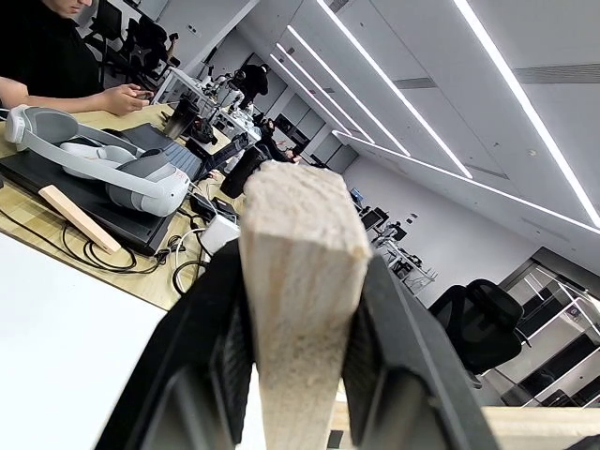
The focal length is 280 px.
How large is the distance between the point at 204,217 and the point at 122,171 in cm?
32.1

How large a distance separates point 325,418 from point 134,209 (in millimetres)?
566

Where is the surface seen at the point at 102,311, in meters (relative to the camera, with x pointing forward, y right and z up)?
(0.378, -0.259, -0.106)

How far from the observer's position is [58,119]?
544mm

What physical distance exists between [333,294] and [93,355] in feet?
1.261

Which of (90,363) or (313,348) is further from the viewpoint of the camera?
(90,363)

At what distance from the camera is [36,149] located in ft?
1.511

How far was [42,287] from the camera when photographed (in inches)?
13.77

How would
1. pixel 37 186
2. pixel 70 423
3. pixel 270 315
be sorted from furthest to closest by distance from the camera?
pixel 37 186 → pixel 70 423 → pixel 270 315

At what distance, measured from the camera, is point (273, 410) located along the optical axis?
84mm

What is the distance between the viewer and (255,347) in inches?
2.76

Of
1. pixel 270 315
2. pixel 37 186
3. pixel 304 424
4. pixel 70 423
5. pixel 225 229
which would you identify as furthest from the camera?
pixel 225 229

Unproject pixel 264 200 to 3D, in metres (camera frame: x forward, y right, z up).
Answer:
(0.065, -0.008, 0.007)

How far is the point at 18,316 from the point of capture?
0.305m

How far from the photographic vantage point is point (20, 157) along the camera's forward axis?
465 millimetres

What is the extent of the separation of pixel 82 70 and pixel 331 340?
1229 mm

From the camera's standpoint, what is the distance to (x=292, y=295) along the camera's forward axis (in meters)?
0.061

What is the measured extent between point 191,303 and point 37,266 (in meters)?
0.439

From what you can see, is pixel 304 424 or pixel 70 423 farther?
pixel 70 423

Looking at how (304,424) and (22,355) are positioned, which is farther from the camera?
(22,355)

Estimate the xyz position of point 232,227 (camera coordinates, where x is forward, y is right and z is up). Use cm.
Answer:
(61.9, -14.4, 1.1)

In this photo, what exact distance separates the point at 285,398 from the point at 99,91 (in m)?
1.289

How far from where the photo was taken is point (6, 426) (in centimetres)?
23.0
